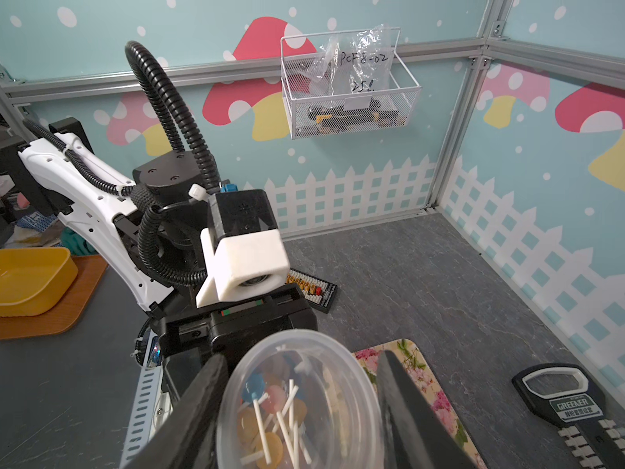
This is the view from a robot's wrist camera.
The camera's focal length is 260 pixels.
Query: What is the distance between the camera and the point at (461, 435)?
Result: Approximately 44.1 cm.
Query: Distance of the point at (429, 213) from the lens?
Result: The camera is 85.6 cm from the point at (429, 213).
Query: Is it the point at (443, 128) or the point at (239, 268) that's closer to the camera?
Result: The point at (239, 268) is closer to the camera.
